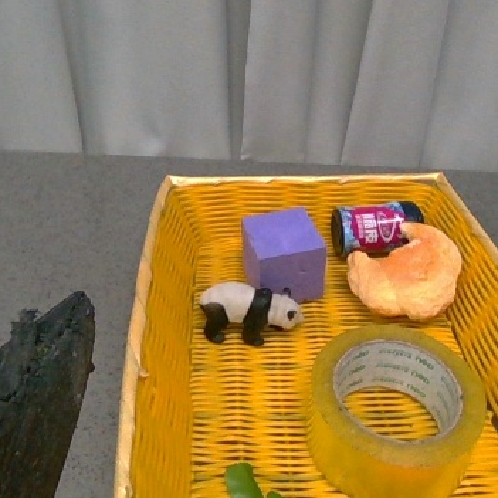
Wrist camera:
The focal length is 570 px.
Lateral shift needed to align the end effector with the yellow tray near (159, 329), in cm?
8.8 left
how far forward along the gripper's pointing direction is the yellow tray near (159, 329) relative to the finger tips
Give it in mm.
226
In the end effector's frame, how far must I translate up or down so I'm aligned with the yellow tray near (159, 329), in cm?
20.8 down
